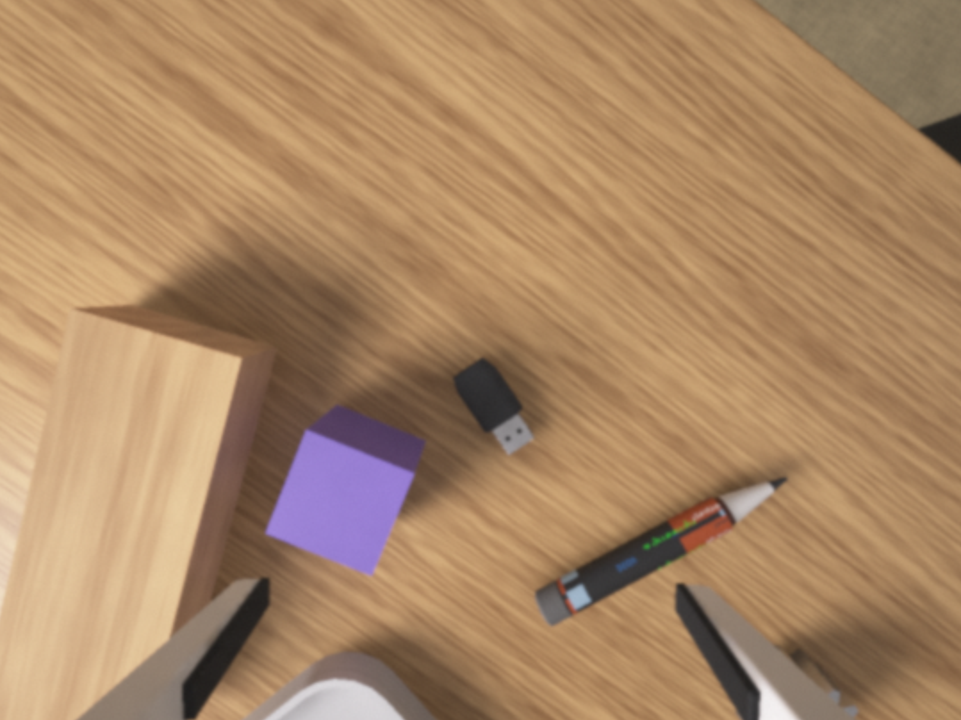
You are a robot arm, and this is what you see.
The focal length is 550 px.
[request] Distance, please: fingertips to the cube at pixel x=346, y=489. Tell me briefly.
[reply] The fingertips are 90 mm from the cube at pixel x=346, y=489.
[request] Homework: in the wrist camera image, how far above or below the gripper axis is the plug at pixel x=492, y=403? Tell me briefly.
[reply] That's 13 mm up, gripper frame.
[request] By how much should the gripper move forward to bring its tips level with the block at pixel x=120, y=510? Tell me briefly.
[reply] The block at pixel x=120, y=510 is 85 mm ahead.
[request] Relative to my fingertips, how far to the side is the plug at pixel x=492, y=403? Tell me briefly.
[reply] For the plug at pixel x=492, y=403: 7 mm right.
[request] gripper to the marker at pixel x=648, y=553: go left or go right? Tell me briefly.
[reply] Easy: right.
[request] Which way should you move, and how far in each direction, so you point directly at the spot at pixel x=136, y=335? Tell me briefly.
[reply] Adjust 114 mm left and 41 mm up.
